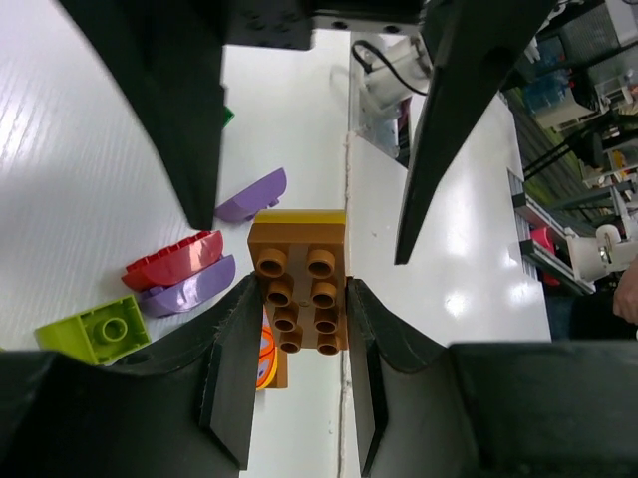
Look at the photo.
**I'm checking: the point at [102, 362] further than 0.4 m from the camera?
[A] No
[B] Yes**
[A] No

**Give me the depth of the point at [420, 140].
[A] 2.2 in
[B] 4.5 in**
[B] 4.5 in

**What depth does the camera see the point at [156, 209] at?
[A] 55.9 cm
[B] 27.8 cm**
[B] 27.8 cm

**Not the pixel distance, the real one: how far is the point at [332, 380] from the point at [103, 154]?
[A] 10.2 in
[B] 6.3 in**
[A] 10.2 in

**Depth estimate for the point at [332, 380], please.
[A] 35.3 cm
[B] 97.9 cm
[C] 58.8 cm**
[A] 35.3 cm

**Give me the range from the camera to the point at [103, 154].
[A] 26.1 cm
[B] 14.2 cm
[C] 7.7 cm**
[A] 26.1 cm

